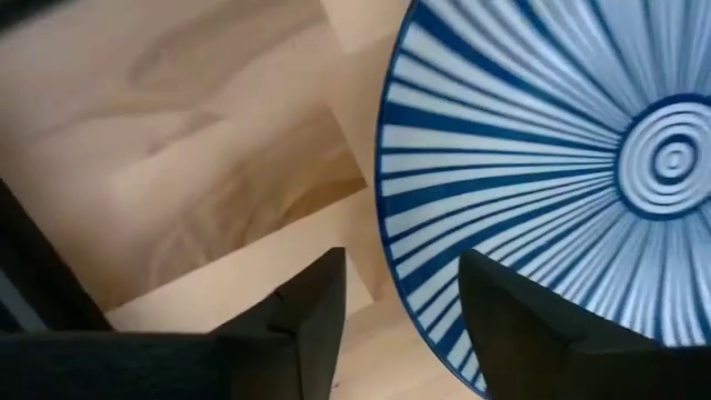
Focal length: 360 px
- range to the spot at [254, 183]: 13 centimetres
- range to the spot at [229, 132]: 13 centimetres
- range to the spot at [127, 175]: 13 centimetres
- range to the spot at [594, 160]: 13 centimetres
